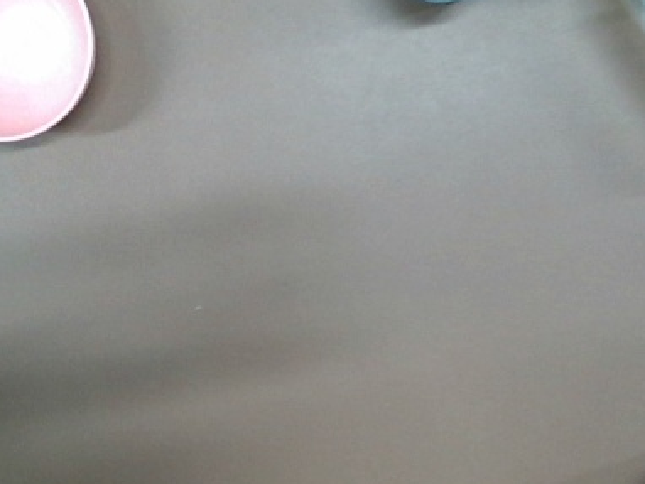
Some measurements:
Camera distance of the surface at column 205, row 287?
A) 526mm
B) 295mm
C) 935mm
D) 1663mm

A

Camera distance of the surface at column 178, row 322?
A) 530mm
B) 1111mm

A

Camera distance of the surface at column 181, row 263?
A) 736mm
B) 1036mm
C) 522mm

C

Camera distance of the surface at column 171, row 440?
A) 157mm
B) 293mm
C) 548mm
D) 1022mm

C

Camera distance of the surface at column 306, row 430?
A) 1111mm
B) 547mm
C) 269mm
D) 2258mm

B

